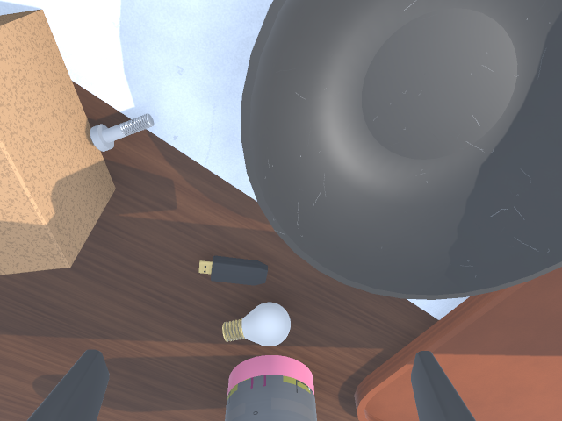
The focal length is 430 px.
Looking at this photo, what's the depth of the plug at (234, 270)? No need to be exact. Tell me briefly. Depth: 234mm.
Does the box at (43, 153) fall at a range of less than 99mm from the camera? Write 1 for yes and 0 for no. 0
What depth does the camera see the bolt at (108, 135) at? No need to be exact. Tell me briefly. 186mm or so.
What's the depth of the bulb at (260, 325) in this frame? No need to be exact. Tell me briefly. Roughly 239mm from the viewpoint.
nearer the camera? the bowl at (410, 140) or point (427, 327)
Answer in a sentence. The bowl at (410, 140) is nearer.
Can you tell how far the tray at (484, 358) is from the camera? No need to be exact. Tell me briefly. Estimated at 287mm.
